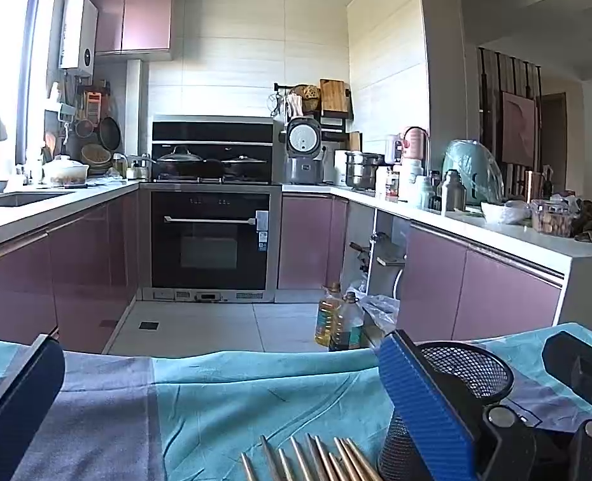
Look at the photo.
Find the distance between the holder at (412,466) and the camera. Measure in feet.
About 0.8 ft from the camera.

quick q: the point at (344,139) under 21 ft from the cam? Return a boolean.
True

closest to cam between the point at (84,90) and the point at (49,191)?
The point at (49,191) is the nearer one.

